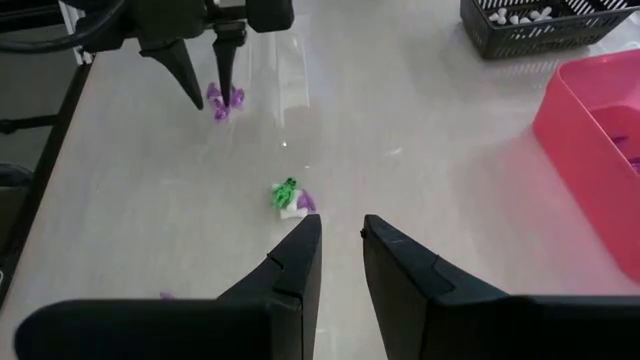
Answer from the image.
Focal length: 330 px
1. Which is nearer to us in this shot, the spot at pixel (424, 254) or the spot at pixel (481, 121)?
It looks like the spot at pixel (424, 254) is nearer.
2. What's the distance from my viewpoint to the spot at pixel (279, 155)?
I'd estimate 0.331 metres.
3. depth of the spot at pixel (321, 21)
0.441 metres, roughly.
